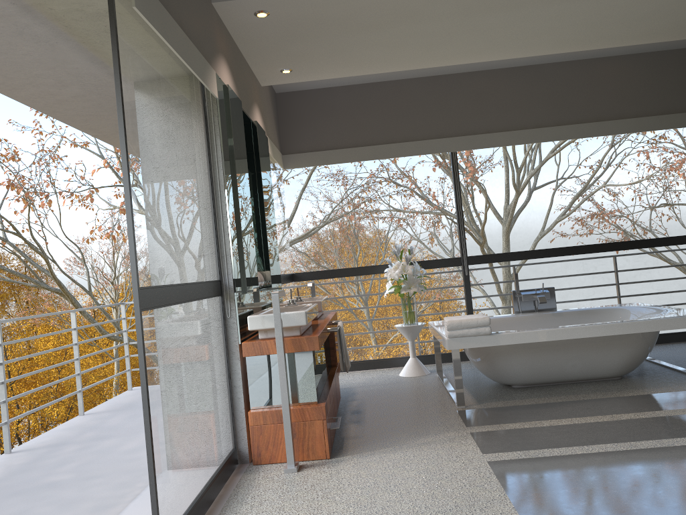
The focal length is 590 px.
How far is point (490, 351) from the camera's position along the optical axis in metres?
4.57

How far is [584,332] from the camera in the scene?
4.25 metres

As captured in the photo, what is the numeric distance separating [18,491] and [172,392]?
4.16 feet

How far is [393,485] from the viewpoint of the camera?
291 centimetres

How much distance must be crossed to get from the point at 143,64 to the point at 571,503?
4.88 metres

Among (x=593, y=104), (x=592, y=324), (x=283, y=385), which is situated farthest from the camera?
(x=593, y=104)

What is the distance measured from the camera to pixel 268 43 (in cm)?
438

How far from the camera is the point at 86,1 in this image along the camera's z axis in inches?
99.5

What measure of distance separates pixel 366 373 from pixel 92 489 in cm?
318

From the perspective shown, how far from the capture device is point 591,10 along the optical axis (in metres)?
4.35

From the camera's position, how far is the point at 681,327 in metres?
4.22

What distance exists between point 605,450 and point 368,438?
4.53 feet

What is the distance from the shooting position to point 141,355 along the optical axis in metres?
2.23

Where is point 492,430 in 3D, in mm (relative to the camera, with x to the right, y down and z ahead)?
(920, 1101, 3665)

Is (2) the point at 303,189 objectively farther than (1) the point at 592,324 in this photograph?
Yes

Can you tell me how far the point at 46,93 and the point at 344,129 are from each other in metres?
3.22

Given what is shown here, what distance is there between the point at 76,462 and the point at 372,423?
6.42 feet

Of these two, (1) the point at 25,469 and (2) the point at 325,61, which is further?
(2) the point at 325,61

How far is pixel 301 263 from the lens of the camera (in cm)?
3619

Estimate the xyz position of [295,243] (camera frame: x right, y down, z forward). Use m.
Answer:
(-1.54, -0.27, 19.08)

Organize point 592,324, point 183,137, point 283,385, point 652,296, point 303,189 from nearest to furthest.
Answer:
point 283,385, point 592,324, point 183,137, point 652,296, point 303,189

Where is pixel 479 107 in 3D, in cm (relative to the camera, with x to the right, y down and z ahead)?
(142, -150, 620)
